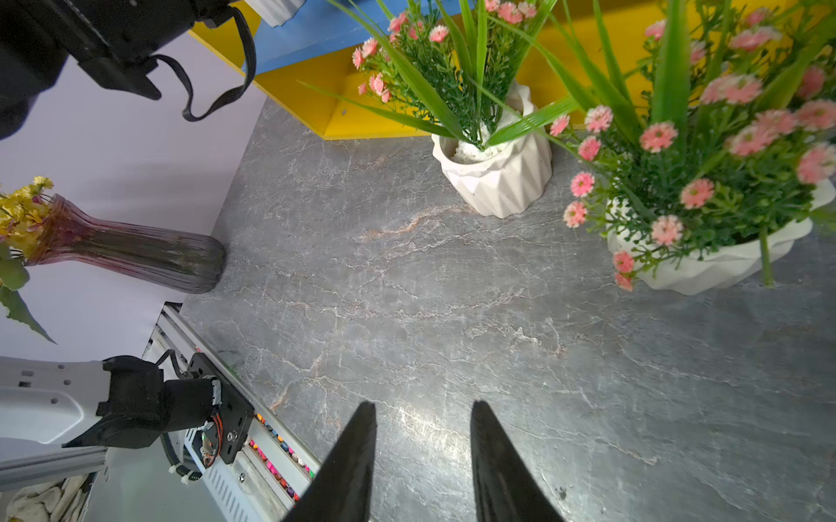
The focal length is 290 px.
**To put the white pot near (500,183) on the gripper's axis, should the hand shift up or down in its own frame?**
Up

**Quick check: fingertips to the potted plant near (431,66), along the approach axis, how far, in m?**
About 0.131m

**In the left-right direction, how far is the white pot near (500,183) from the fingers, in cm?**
Right by 6.3cm

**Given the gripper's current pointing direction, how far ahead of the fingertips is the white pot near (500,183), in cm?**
About 17.1cm

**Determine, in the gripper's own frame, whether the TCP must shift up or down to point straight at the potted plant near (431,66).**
Up

